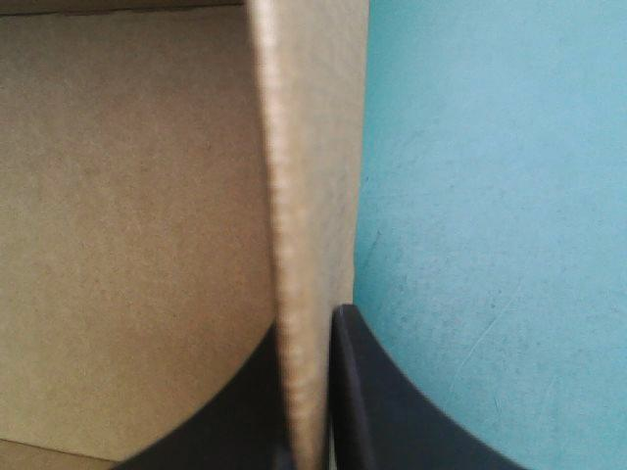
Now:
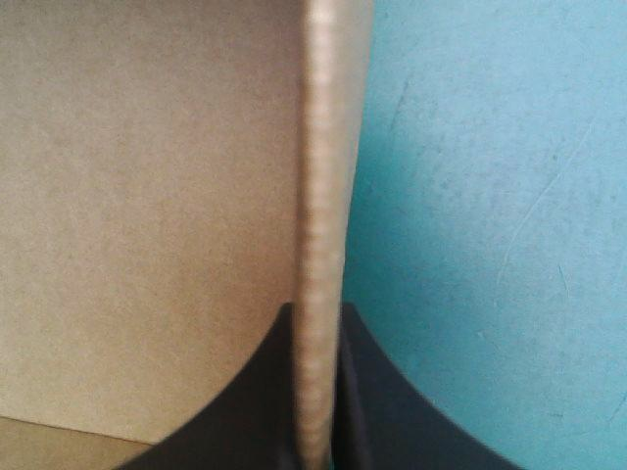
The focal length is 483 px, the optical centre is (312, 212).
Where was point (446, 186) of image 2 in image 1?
[405, 320]
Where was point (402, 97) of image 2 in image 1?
[375, 242]
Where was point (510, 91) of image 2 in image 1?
[459, 249]
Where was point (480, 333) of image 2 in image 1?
hidden
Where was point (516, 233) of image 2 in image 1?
[461, 366]
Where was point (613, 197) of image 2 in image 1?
[538, 344]
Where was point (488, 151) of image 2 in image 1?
[440, 294]
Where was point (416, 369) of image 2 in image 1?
out of view
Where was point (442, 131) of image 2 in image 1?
[405, 274]
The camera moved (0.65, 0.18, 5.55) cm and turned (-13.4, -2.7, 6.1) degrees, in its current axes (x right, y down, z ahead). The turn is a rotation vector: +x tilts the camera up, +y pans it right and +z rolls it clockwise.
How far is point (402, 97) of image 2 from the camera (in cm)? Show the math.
Same point in image 1: (375, 242)
Lens distortion: small
With the camera's turn undone = (375, 242) rotated by (13.4, 2.7, -6.1) degrees = (396, 120)
Shift in y = 120 − 97 = 23 px
Pixels from centre = 120 − 212 = -92 px
Depth = (focal length × move down − pixels from centre × move ahead) / shift = (483 × 0.18 − (-92) × 5.55) / 23 = (86.94 − (-510.6)) / 23 = 597.54 / 23 = 26.0 cm
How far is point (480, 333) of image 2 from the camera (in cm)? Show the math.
Same point in image 1: hidden, so can't triangulate
Estimated depth ≈ 24.2 cm
